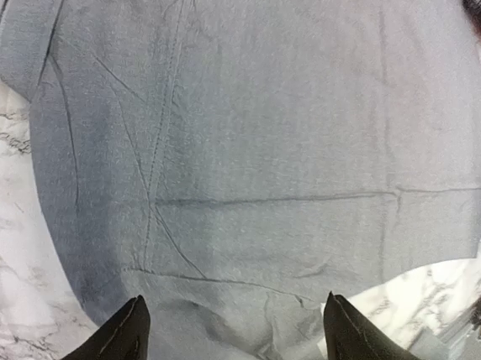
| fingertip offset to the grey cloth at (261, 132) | right by 0.019 m, up by 0.023 m, forward by 0.138 m |
